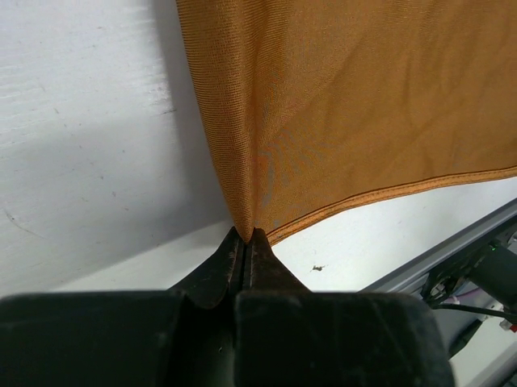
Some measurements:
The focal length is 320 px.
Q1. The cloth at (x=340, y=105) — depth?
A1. approximately 15.3 centimeters

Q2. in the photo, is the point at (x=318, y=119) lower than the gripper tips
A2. no

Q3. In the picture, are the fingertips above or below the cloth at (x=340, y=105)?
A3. below

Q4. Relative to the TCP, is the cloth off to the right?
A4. yes

